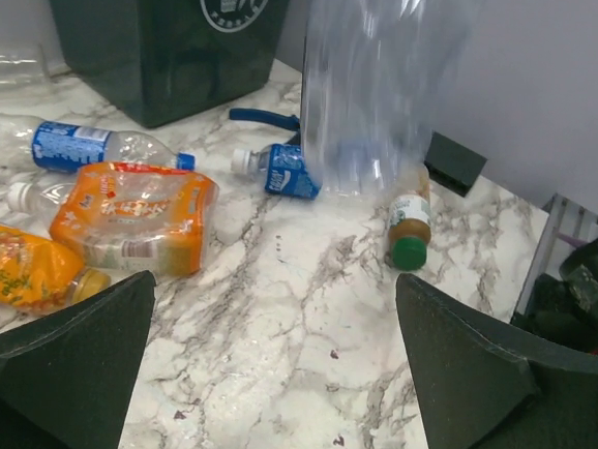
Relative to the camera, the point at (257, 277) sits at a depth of 17.2 in.
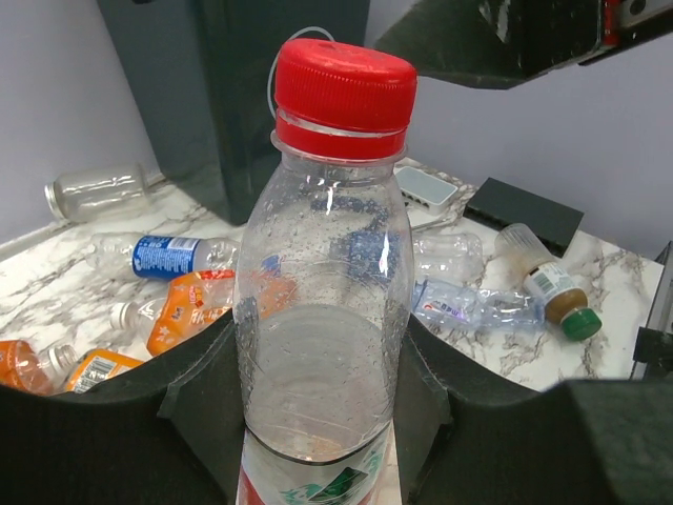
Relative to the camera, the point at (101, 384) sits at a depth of 3.0 in.
